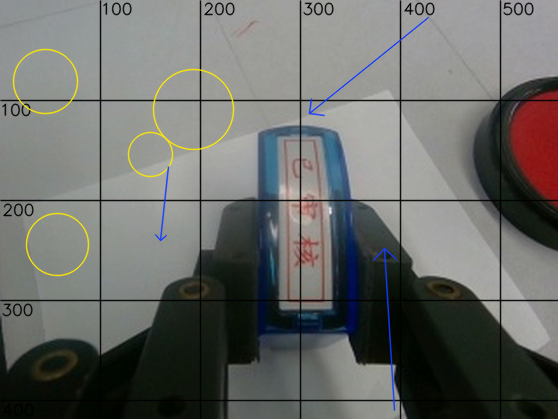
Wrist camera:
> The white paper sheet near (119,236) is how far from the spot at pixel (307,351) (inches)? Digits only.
2.9
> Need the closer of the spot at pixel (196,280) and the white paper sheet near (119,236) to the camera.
spot at pixel (196,280)
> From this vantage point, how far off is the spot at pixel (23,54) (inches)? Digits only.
6.2
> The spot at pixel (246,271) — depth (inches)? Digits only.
2.9
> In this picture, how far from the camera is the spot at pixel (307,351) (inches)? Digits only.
4.7
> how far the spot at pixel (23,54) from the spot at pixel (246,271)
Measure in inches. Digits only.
6.1
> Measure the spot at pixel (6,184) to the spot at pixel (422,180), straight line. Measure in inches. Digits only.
6.1
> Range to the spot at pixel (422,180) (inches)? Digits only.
5.7
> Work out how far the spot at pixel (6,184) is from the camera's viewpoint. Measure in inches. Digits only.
5.3
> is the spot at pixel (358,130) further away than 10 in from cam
No
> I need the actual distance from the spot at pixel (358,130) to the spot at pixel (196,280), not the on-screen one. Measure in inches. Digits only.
4.0
